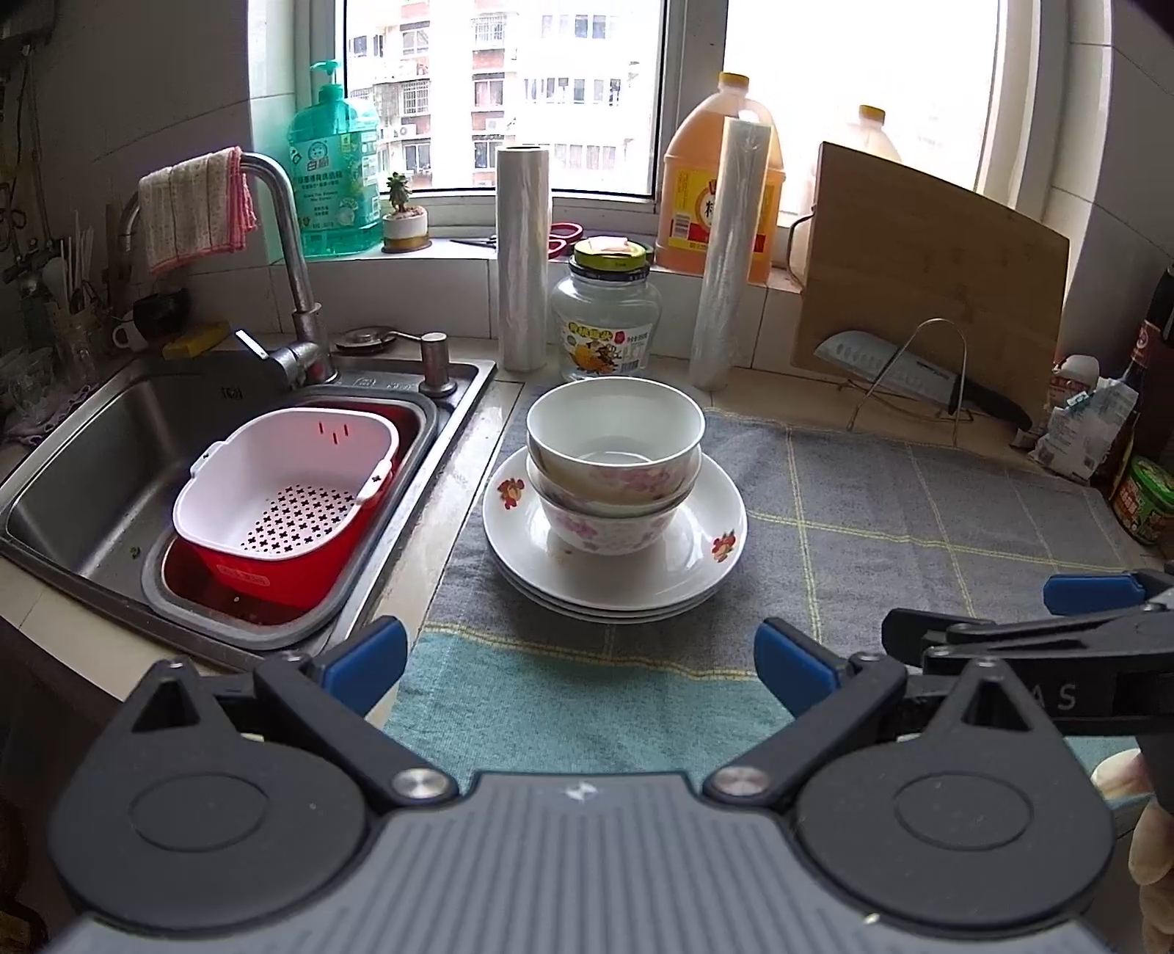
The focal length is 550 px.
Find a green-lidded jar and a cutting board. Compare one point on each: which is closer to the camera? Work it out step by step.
Green-lidded jar: at (605, 306), depth ≈ 52.0 cm
Cutting board: at (907, 246), depth ≈ 46.8 cm
Comparison: 46.8 < 52.0
Closer: cutting board
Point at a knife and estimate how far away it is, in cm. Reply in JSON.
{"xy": [862, 352], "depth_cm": 51.5}
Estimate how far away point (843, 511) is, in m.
0.451
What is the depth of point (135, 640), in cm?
30.6
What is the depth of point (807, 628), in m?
0.354
